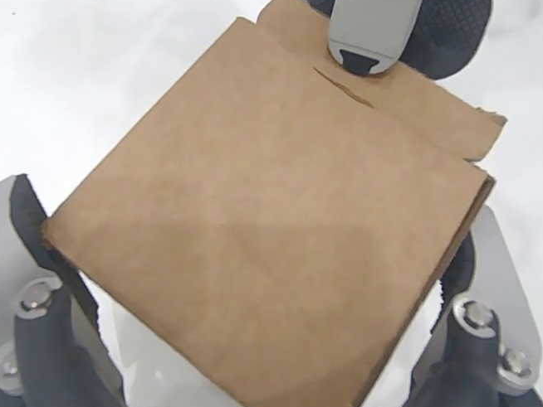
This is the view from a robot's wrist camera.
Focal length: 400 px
I need the width of the carton. I need it in centimetres. No need to be exact. Answer in a sentence.
The span of the carton from edge to edge is 9 centimeters.

Looking at this photo, what's the depth of the carton, in centimetres? No need to be exact. Answer in a sentence.
The z-distance from the camera to the carton is 10 centimeters.

